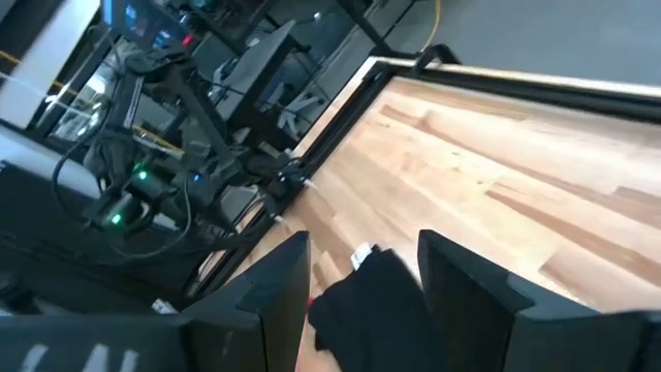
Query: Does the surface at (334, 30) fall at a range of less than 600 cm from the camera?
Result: Yep
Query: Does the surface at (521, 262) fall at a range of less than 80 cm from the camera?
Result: Yep
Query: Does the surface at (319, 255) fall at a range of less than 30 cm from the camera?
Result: Nope
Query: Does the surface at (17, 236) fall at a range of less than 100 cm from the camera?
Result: Yep
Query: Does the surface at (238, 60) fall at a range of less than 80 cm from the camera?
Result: Nope
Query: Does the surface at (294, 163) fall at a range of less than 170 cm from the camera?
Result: Yep
